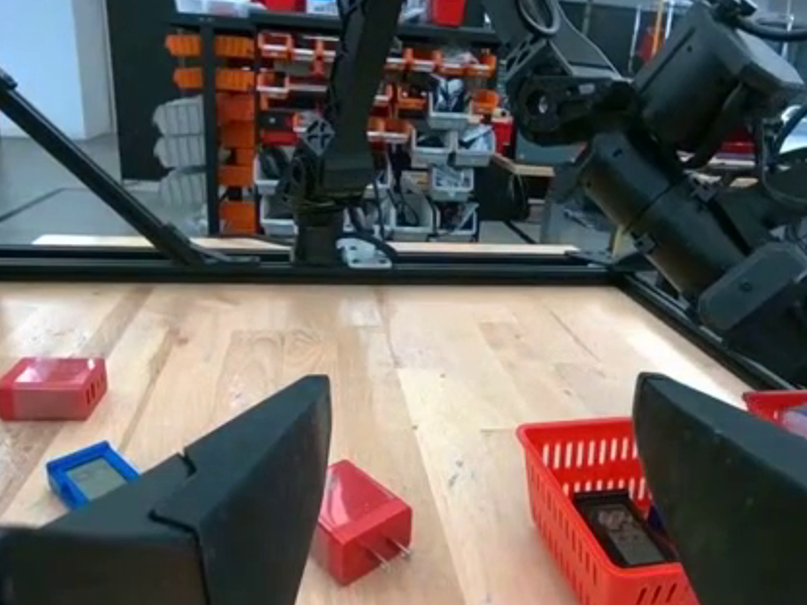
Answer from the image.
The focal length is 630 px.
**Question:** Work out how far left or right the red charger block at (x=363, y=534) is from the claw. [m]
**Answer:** Left: 0.039 m

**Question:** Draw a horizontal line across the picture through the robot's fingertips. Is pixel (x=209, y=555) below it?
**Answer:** Yes

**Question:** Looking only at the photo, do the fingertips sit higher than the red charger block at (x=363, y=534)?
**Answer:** Yes

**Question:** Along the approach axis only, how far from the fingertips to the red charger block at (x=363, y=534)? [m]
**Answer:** 0.149 m

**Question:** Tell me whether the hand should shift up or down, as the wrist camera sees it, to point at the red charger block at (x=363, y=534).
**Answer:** Down

